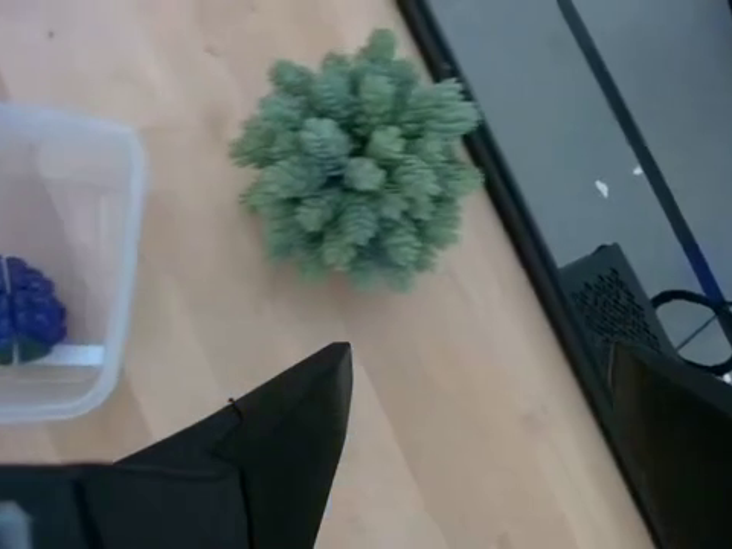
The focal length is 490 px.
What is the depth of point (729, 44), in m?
1.968
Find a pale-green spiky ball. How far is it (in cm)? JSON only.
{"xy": [354, 131], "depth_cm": 26.9}
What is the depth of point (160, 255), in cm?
33.5
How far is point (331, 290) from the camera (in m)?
0.368
